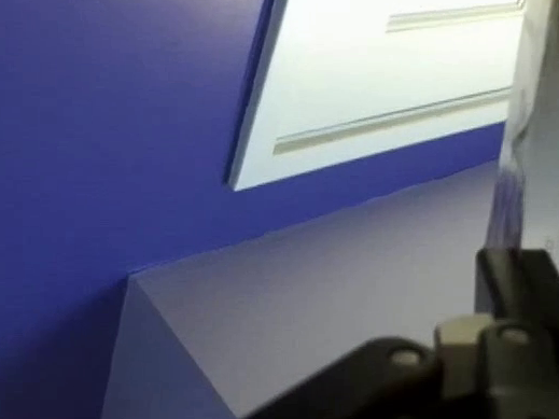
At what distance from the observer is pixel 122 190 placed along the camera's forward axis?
76.8cm

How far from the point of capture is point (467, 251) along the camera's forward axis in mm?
1054

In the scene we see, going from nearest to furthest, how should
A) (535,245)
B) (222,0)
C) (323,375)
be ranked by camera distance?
(323,375)
(535,245)
(222,0)

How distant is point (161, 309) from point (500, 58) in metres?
0.590

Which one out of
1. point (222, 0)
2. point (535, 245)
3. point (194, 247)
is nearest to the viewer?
point (535, 245)

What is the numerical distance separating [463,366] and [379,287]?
2.723ft

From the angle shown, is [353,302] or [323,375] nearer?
[323,375]

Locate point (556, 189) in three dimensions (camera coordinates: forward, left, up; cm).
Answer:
(16.7, -6.1, 0.4)

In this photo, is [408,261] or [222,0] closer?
[222,0]

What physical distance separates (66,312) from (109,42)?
30.9 centimetres

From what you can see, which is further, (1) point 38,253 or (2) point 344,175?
(2) point 344,175

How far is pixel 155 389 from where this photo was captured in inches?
34.01

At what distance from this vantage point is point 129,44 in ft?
2.182

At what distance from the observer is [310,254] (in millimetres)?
956

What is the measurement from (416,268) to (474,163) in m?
0.303

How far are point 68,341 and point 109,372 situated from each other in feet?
0.319

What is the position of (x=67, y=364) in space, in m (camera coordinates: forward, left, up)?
(0.891, 0.227, -0.168)

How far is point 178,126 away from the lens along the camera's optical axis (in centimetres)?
75.8

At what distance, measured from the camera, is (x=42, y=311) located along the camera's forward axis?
0.808m

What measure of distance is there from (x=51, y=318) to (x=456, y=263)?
0.503 m

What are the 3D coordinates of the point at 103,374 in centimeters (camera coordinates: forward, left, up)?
(94.2, 19.9, -19.0)

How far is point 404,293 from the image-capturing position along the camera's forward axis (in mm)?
949

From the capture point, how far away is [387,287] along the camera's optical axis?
950 millimetres
